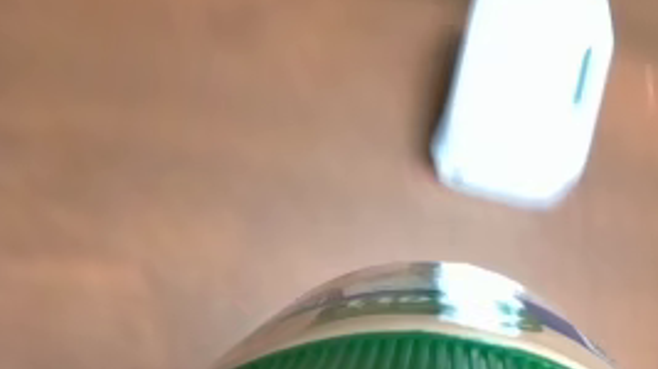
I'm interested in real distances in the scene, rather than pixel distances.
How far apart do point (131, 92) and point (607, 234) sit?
339 millimetres

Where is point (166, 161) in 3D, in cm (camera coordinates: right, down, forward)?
(-10.3, -1.4, 53.0)

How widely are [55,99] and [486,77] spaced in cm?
27.4

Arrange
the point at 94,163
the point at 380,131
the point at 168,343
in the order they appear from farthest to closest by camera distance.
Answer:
the point at 380,131 → the point at 94,163 → the point at 168,343

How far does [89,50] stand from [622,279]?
0.39m

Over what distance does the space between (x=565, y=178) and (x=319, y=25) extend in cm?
20.2

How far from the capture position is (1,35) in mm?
546

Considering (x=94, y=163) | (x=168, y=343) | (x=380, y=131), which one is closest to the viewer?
(x=168, y=343)

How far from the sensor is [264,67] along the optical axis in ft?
1.85

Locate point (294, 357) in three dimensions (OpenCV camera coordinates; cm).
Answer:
(-0.3, 1.6, 7.2)

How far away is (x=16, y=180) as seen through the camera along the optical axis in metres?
0.51

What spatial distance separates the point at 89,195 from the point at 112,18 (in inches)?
4.94

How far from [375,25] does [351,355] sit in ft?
1.75

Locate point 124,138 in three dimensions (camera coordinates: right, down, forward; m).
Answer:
(-0.130, -0.028, 0.531)

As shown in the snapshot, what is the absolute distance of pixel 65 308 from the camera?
1.605ft

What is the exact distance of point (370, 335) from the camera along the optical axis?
2.91 inches

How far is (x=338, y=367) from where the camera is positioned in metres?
0.07

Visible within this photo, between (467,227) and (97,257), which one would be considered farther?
(467,227)

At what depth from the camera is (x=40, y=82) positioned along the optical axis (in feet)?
1.76

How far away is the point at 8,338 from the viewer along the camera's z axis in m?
0.48

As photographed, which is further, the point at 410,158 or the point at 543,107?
the point at 410,158

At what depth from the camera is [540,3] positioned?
0.51 m
